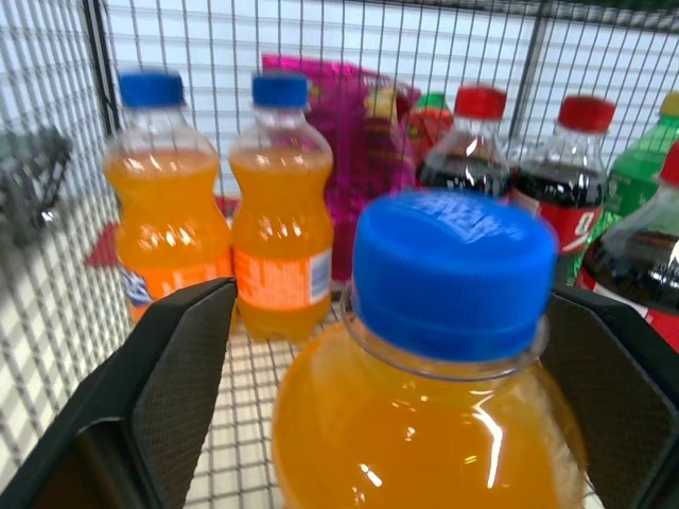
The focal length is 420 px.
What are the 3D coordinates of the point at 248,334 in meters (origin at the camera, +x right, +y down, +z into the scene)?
(-0.061, 0.053, 0.281)

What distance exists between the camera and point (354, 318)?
7.2 cm

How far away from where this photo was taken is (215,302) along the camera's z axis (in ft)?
0.288

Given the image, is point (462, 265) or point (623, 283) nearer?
point (462, 265)

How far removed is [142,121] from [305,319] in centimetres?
14.9

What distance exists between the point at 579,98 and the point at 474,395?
0.800ft

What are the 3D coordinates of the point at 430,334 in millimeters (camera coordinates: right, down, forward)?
(13, 11, 61)

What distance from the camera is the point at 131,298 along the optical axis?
0.781 ft

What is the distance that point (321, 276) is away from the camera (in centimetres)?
26.8

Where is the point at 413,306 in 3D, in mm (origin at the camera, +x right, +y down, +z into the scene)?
(11, 7, 60)

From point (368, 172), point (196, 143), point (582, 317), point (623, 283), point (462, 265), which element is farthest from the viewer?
point (368, 172)

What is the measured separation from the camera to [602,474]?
0.073 m

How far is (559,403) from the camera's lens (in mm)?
79

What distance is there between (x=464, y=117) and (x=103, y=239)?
1.089ft

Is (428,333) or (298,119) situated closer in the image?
(428,333)

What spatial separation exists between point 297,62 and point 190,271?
0.743 ft

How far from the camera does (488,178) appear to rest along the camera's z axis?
0.814 feet

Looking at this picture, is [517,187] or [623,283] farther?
[517,187]

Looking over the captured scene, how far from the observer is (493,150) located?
252 millimetres

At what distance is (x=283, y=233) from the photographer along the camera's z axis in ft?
0.801

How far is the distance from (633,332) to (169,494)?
0.080 meters

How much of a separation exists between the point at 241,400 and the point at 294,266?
0.267ft

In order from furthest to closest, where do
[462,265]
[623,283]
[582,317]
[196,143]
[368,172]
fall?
[368,172], [196,143], [623,283], [582,317], [462,265]
